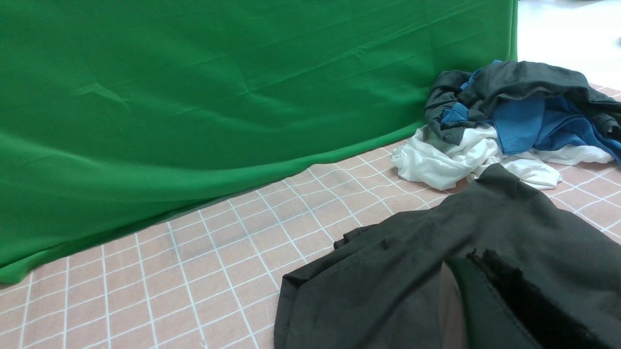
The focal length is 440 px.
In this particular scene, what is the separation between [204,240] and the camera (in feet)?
2.013

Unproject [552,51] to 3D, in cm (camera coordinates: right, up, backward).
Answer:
(59.0, 31.7, -108.1)

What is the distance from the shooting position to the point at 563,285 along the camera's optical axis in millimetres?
434

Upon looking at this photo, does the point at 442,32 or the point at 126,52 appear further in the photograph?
the point at 442,32

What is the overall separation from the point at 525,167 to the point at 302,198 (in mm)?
329

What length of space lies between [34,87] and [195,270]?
0.978 feet

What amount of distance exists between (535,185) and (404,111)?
10.47 inches

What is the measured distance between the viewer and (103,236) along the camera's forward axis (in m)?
0.647

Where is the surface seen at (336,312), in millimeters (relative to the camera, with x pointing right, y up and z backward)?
(26, -142, -470)

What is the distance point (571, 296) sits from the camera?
1.383 feet

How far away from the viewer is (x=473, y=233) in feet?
1.707

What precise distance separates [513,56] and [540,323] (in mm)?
948

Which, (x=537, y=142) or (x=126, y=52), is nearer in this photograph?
(x=126, y=52)

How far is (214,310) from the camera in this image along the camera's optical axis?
0.502 meters

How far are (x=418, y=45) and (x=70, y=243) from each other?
0.636 meters

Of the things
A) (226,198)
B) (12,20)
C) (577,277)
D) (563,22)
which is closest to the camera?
(577,277)

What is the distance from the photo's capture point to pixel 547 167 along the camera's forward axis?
2.069 ft

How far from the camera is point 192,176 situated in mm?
669

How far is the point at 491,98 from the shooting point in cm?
73.1

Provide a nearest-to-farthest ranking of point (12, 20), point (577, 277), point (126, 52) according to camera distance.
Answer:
point (577, 277), point (12, 20), point (126, 52)

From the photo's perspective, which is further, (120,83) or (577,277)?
(120,83)

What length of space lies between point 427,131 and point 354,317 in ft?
1.415

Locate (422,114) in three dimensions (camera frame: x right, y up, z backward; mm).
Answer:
(207, 123, -821)
